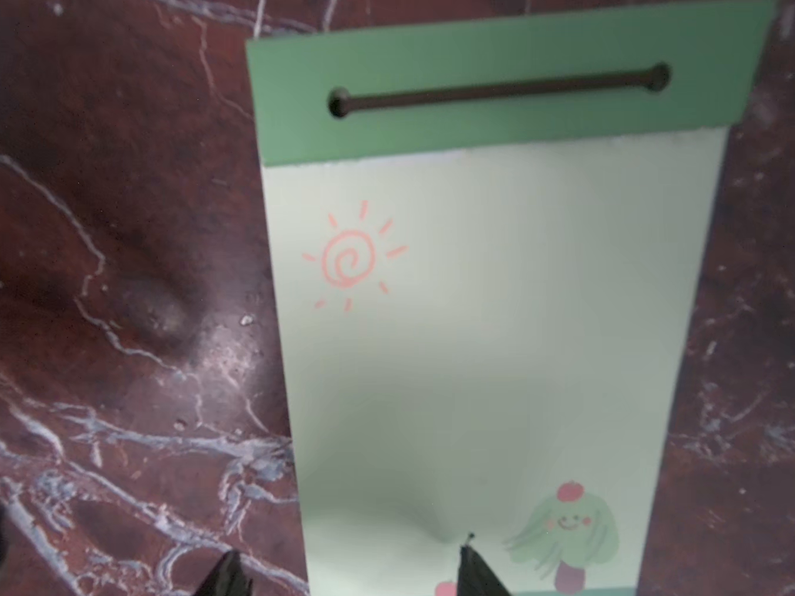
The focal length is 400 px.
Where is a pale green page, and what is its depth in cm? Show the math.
Pixel: (481, 371)
Edges: (289, 411), (674, 380)
Size in the image = sqrt((674 - 289)^2 + (411 - 380)^2) = 386 px
Actual size: about 9.1 cm
Depth = focal length * actual size / size in the image = 400 * 9.1 / 386 = 9.4 cm
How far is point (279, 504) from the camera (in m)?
0.119
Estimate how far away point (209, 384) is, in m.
0.108
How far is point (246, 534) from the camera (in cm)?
12.2
